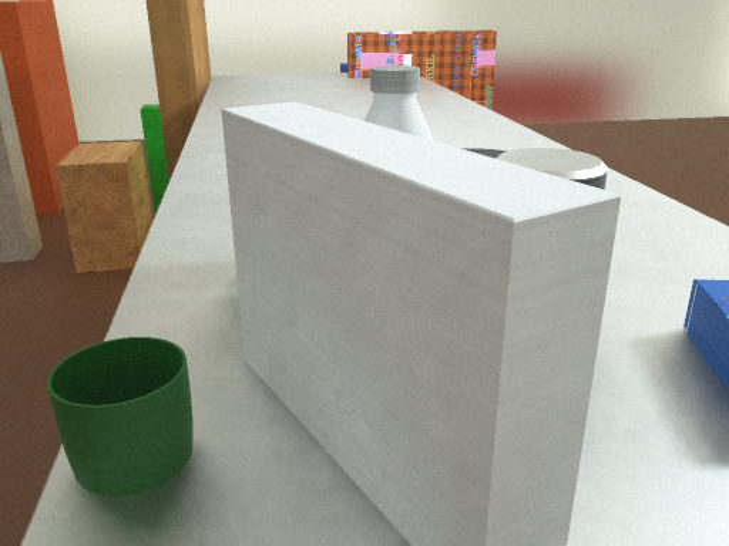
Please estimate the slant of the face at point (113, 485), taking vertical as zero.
roughly 7°
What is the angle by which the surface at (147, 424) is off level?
roughly 89°
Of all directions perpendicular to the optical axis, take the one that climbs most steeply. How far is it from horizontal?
roughly 67°
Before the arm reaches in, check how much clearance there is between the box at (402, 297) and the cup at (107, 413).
roughly 0.05 meters
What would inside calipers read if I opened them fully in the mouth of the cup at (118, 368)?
roughly 0.06 meters
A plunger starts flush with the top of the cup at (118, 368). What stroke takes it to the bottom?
roughly 0.05 meters
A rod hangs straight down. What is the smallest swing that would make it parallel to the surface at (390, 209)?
roughly 0°
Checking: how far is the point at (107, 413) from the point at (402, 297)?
roughly 0.14 meters
